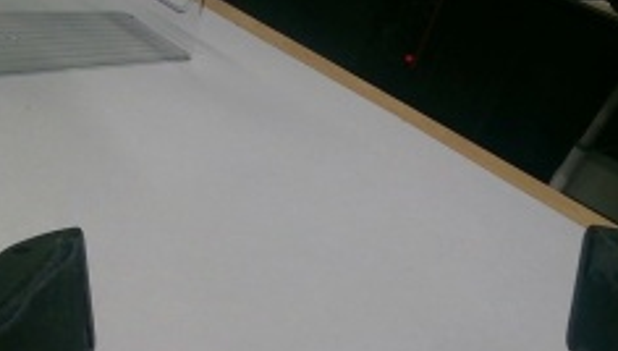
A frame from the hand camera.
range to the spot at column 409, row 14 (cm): 196.7
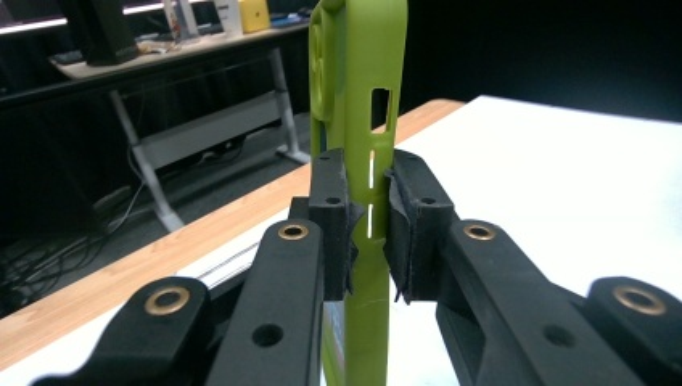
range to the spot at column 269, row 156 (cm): 199.3
